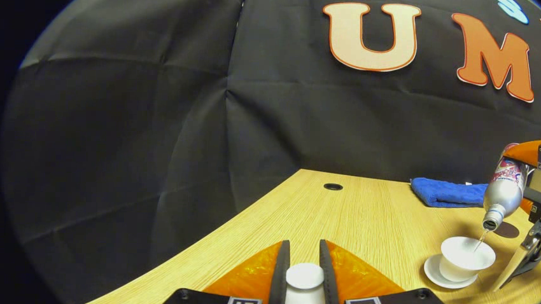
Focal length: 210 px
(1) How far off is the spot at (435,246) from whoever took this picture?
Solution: ~8.9 inches.
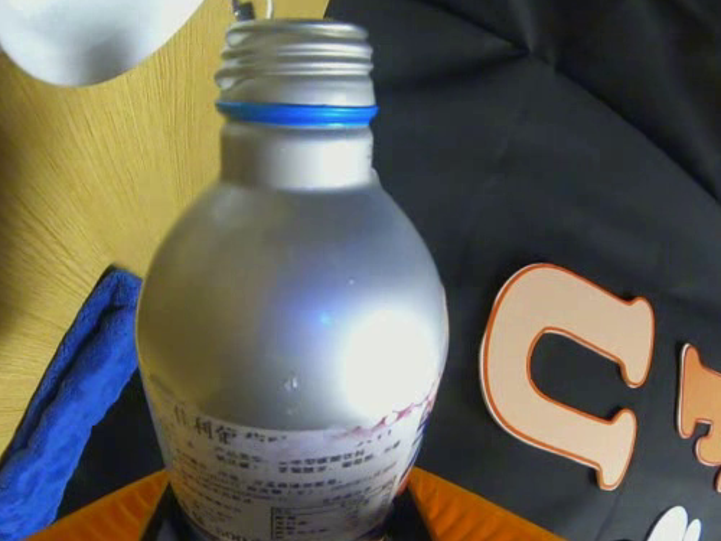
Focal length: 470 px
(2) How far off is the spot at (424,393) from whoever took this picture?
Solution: ~3.2 inches.
